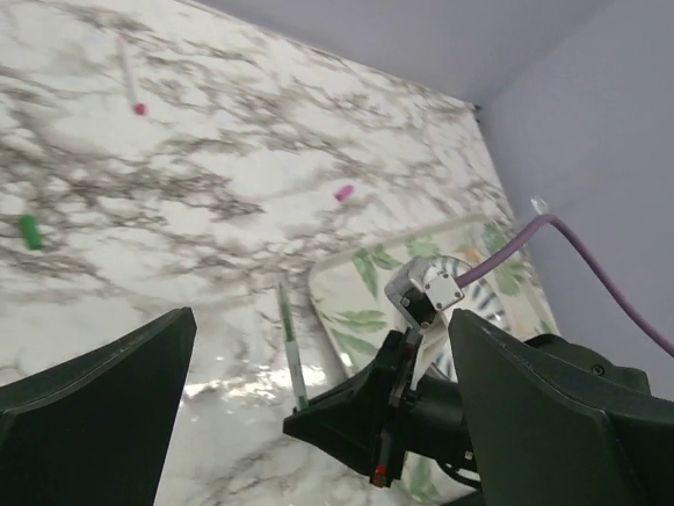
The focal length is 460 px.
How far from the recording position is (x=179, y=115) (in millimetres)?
554

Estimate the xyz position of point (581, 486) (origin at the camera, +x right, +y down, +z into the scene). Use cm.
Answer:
(3.8, 3.6, 6.8)

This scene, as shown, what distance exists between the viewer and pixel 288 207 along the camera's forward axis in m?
0.588

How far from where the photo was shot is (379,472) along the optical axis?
318mm

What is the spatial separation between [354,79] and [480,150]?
31.7 cm

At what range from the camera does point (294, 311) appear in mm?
525

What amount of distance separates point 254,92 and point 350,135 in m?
0.163

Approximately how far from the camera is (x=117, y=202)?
464mm

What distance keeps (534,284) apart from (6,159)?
31.19 inches

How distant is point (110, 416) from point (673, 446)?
0.099 metres

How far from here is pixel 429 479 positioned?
1.710 feet

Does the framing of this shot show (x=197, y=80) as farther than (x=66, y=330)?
Yes

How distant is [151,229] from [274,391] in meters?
0.211

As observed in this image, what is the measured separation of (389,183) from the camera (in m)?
0.723

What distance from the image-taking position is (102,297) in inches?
16.44

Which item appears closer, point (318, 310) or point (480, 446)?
point (480, 446)

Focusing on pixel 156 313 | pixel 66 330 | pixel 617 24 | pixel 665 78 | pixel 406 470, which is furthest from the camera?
pixel 617 24

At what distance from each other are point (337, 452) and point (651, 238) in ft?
2.262

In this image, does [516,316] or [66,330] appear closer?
[66,330]

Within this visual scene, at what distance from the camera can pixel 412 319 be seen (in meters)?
0.288

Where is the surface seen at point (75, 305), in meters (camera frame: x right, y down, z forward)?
(-0.232, 0.047, 0.402)

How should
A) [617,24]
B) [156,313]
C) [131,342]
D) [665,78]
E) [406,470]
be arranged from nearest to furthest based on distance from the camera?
[131,342]
[156,313]
[406,470]
[665,78]
[617,24]

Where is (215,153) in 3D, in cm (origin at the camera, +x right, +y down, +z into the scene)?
(-14.9, -12.1, 55.9)
